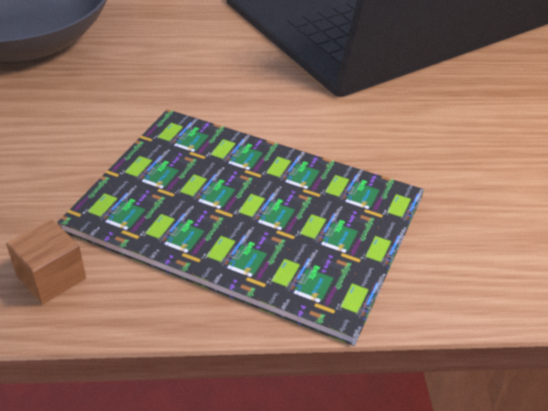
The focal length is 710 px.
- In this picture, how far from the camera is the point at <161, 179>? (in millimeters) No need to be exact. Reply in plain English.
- In this image, the depth of the point at <161, 179> is roughly 559 mm.
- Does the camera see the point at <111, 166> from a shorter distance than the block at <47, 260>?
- No
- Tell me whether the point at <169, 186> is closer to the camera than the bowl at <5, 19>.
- Yes
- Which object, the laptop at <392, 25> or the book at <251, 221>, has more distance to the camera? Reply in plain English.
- Out of the laptop at <392, 25> and the book at <251, 221>, the one further from the camera is the laptop.
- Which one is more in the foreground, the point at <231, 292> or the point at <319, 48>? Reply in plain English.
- Between the point at <231, 292> and the point at <319, 48>, the one that comes first in depth is the point at <231, 292>.
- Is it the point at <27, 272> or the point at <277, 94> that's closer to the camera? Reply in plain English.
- Between the point at <27, 272> and the point at <277, 94>, the lens is nearest to the point at <27, 272>.
